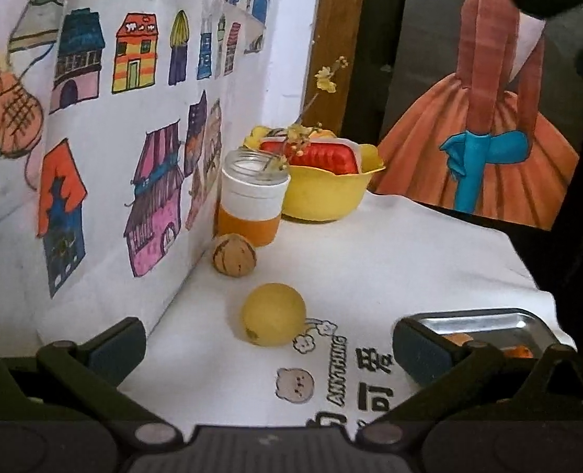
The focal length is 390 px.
### What's the camera's distance to the small round yellow fruit at (274, 313)?
A: 32.1 cm
B: 46.4 cm
C: 66.9 cm
D: 96.5 cm
A: 32.1 cm

### What is the distance between the small round yellow fruit at (274, 313) and the brown ridged walnut at (233, 255), measured point to point?
A: 11.2 cm
B: 23.4 cm
A: 11.2 cm

### What is the distance between the point at (307, 347) and the yellow scalloped plastic bowl at (331, 192), measured point to point?
A: 5.2 cm
B: 2.4 cm
C: 11.1 cm
D: 23.8 cm
D: 23.8 cm

